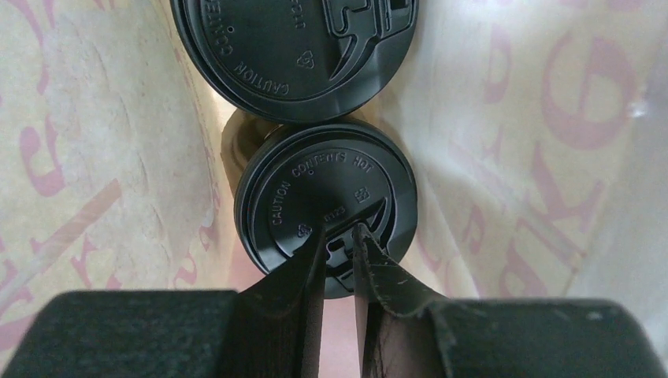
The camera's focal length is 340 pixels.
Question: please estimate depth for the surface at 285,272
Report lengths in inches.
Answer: ~3.6 in

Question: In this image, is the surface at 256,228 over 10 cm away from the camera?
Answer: Yes

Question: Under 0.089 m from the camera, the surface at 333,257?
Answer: No

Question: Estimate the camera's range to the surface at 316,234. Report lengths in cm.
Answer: ~13.3 cm

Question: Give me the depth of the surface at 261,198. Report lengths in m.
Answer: ~0.147 m

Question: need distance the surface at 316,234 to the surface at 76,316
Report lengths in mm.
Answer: ~102 mm

